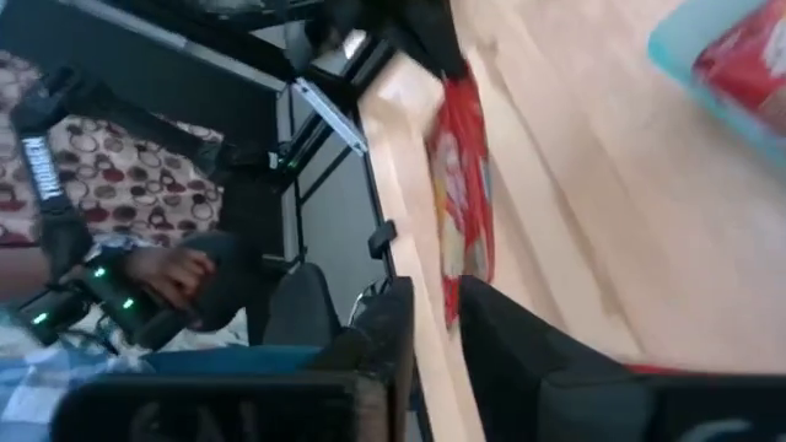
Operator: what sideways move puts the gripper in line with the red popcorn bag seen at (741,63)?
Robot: Right by 19.7 cm.
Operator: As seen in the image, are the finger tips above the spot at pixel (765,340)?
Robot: Yes.
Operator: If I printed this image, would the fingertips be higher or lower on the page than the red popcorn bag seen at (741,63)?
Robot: Lower.
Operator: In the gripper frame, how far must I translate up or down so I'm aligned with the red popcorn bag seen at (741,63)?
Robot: Up by 6.3 cm.
